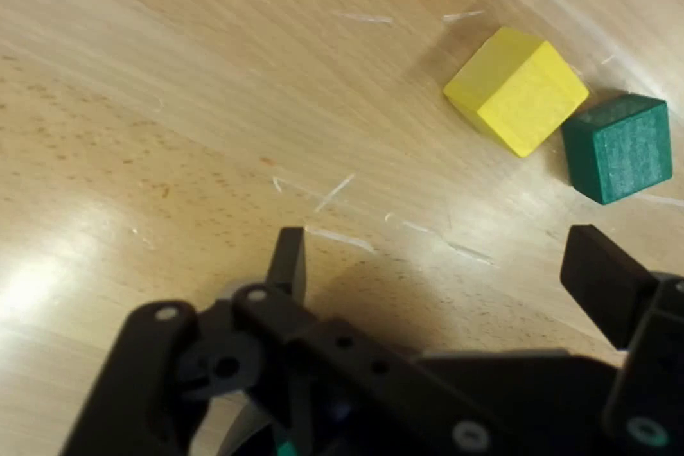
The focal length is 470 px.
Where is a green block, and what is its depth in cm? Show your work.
Location: (617, 133)
Opposite edges: (603, 102), (638, 191)
Apparent size = sqrt((638 - 603)^2 + (191 - 102)^2) = 96 px
Actual size: about 4.7 cm
Distance = focal length * actual size / apparent size = 470 * 4.7 / 96 = 23.0 cm
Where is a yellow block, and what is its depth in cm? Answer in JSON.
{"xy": [517, 90], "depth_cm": 19.8}
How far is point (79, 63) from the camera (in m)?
0.200
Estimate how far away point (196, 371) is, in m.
0.108
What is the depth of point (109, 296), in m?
0.246
